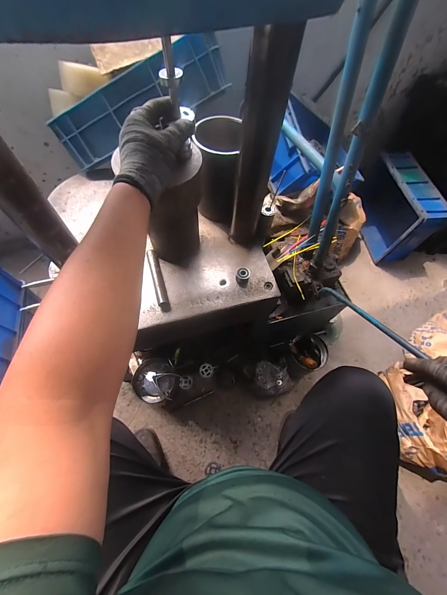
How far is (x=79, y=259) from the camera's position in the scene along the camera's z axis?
254 millimetres

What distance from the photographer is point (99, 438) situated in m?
0.216

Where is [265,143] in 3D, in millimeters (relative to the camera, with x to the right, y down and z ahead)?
(68, -249, 403)

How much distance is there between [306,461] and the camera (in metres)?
0.462

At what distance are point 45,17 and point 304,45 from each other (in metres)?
1.044

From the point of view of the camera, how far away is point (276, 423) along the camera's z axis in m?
0.837

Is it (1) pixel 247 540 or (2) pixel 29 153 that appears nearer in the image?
(1) pixel 247 540

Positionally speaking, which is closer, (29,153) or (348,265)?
(29,153)

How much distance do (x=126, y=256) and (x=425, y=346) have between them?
0.988m

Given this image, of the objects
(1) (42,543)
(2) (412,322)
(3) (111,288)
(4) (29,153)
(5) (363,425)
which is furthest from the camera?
(2) (412,322)

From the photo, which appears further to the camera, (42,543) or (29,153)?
(29,153)

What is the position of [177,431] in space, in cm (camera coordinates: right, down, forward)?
(-14.7, 43.5, 80.9)

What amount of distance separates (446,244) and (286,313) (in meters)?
0.960

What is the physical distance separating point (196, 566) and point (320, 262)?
60.7 cm

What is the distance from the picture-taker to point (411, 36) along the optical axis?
907 mm

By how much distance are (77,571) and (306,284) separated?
66.3 centimetres

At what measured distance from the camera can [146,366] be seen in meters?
0.763

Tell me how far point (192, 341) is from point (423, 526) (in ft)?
2.874

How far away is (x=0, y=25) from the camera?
0.634 feet

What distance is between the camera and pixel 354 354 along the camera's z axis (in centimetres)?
95.6

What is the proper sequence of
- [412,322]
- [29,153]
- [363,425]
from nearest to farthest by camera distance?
[363,425] → [29,153] → [412,322]

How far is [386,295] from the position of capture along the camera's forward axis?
3.531ft

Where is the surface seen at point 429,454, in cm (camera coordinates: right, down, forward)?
(56.1, 42.9, 68.2)
